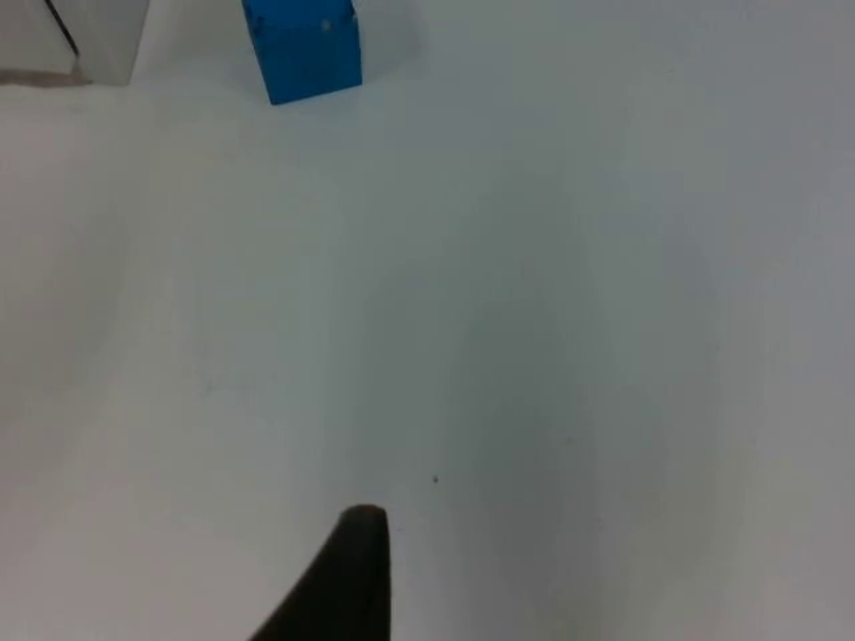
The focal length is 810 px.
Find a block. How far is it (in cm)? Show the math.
Location: (302, 50)
Endpoints: (255, 54), (358, 30)
Span in the image = sqrt((358 - 255)^2 + (54 - 30)^2) = 106 px
Actual span ≈ 4.9 cm
Distance from the camera = focal length * actual span / span in the image = 810 * 4.9 / 106 = 37.4 cm
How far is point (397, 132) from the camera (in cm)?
41.3
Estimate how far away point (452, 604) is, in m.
0.33
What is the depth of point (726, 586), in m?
0.34
